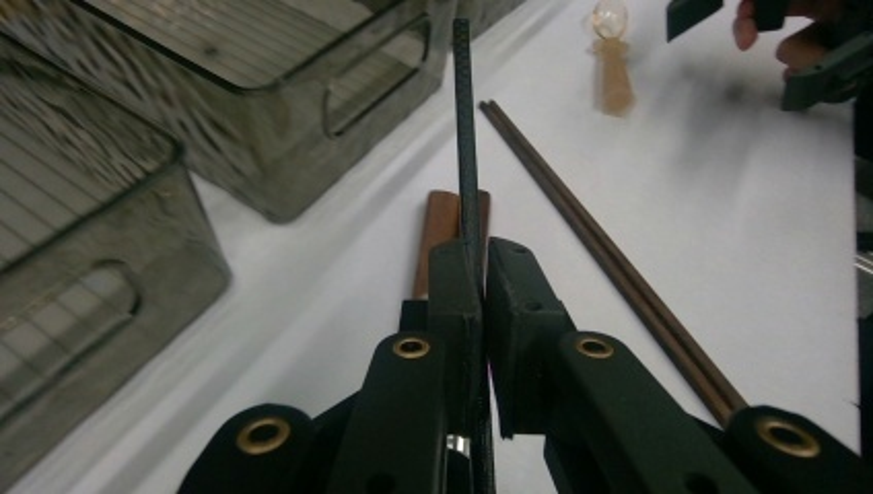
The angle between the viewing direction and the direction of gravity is 35 deg.
